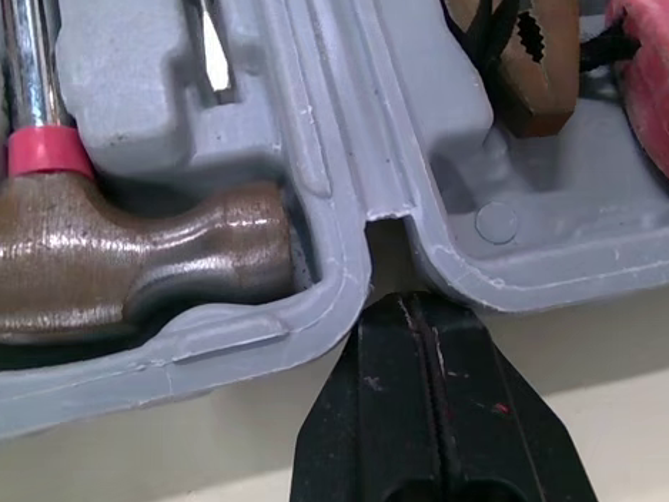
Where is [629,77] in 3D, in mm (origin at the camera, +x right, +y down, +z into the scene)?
(59, -34, 108)

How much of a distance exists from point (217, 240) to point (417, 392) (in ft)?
0.131

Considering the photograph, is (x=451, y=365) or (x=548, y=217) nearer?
(x=451, y=365)

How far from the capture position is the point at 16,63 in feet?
0.323

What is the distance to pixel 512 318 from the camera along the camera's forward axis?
0.331 feet

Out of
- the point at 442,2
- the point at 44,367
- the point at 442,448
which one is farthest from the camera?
the point at 442,2

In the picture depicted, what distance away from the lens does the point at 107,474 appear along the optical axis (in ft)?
0.307

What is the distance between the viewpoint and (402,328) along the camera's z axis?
0.082m

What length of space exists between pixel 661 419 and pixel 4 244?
11.5 cm

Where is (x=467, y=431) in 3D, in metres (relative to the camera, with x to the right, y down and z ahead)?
(0.015, 0.020, 0.061)

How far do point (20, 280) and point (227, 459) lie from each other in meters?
0.044

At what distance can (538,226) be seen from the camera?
100 mm

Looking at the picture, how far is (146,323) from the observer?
0.085m

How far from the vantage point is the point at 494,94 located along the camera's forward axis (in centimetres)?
10.4

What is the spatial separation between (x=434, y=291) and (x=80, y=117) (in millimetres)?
67

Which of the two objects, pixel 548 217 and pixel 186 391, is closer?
pixel 186 391

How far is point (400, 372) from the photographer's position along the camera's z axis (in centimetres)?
7.1
